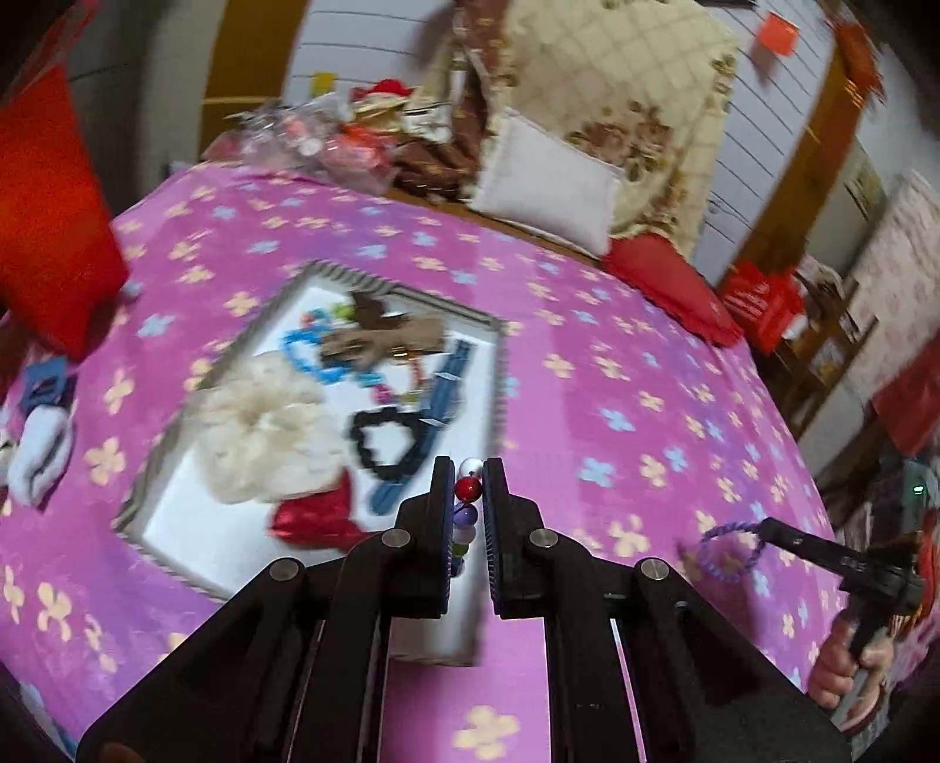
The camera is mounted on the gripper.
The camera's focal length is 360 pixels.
How far away does the bedspread @ column 664, row 438 sit from the point where this was shot? Measure in millimeters. No need to be exact. Write numbers in words.
=> Four hundred four millimetres.
Could a parallel gripper set to 30 millimetres close around the black scrunchie @ column 363, row 419? Write 1 for yes and 0 for no.
=> 0
How far back from the lens is the black scrunchie @ column 363, row 419? Measure in millimeters. No need to be exact. Write numbers in words.
=> Two hundred seventy-six millimetres.
How far are the black scrunchie @ column 363, row 419 and the tray @ column 204, row 542 from each other? Measure in millimeters. No need to be exact. Write numbers in words.
=> One hundred fifty-five millimetres.
